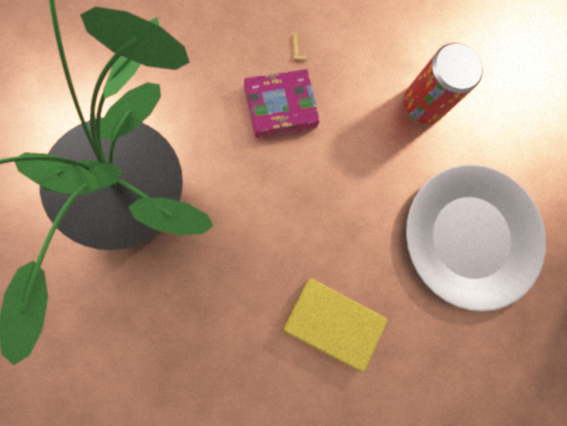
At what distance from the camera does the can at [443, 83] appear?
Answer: 25.6 inches
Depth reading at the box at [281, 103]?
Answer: 28.4 inches
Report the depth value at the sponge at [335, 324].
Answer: 26.7 inches
